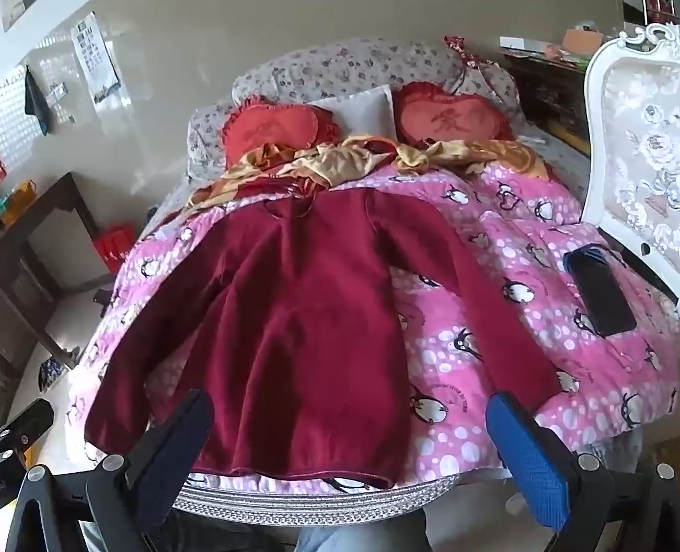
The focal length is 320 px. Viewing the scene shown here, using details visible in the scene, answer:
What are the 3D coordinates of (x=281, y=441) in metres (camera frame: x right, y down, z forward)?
(-0.064, 0.177, 0.313)

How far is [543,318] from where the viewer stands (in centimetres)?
35.2

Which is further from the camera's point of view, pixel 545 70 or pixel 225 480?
pixel 545 70

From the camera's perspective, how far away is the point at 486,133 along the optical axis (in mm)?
930

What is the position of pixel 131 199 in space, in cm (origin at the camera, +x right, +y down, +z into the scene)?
(-118.1, -46.0, 153.0)

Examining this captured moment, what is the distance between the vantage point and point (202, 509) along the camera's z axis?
0.279 metres

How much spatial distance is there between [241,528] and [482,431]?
0.585 metres

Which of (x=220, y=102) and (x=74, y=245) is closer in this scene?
(x=220, y=102)

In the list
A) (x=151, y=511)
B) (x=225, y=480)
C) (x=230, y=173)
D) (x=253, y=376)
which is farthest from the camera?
(x=230, y=173)

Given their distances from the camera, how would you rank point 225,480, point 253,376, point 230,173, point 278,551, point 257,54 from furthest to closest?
point 257,54 > point 230,173 > point 278,551 > point 253,376 > point 225,480

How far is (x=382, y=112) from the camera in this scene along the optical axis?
1.000m

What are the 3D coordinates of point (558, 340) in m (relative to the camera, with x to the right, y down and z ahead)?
(0.276, 0.076, 0.335)

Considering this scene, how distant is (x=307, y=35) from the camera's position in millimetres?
1105

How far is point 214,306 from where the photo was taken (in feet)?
1.597

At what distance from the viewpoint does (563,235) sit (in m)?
0.464

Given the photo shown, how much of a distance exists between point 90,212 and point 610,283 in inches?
90.38

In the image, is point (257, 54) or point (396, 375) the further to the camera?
point (257, 54)

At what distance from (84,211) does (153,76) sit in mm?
927

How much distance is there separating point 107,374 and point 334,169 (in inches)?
22.72

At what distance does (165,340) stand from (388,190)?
484 mm

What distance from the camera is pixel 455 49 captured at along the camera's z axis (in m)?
1.021

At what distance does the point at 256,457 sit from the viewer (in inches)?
11.46
